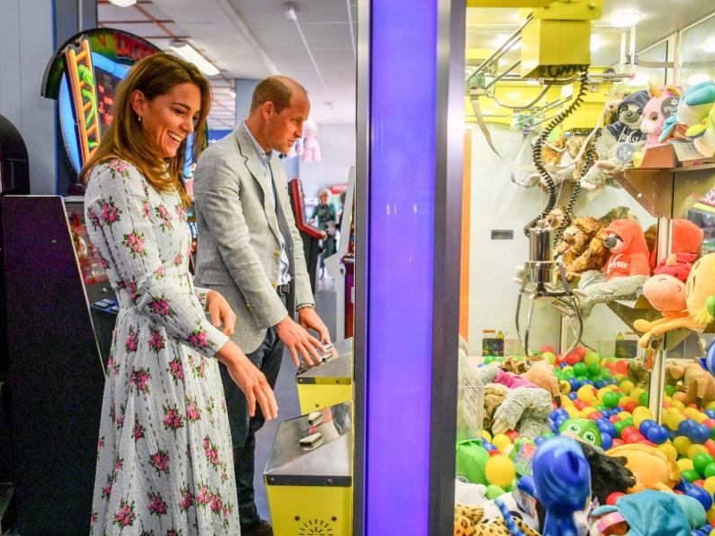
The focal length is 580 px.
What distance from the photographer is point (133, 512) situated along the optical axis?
1348 mm

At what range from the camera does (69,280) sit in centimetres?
218

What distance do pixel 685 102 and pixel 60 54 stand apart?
221 cm

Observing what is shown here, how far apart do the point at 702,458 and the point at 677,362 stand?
2.24ft

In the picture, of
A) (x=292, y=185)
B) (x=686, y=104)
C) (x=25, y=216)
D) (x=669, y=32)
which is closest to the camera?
(x=686, y=104)

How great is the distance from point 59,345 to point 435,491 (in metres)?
1.69

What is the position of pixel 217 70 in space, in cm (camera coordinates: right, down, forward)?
(-195, -276, 824)

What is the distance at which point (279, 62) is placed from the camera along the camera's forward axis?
7.94 metres

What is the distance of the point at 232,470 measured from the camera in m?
1.50

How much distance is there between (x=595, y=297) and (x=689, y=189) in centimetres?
55

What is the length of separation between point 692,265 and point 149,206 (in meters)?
1.86

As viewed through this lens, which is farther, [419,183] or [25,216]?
[25,216]

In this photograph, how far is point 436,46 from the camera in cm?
106

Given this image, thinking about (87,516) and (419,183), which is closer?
(419,183)

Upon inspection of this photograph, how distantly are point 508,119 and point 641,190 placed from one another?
0.86m

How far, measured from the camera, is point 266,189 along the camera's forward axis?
2.02 meters

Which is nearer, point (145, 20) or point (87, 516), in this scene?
point (87, 516)

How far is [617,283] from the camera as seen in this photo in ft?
7.72

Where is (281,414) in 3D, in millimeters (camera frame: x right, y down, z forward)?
(-491, 943, 3794)

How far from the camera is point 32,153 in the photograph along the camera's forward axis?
2638 millimetres

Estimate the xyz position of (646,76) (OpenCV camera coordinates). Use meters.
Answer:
(1.46, -0.97, 2.90)

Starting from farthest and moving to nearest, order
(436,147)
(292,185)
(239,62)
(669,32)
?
(239,62), (292,185), (669,32), (436,147)

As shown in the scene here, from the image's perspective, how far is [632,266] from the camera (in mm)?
2461
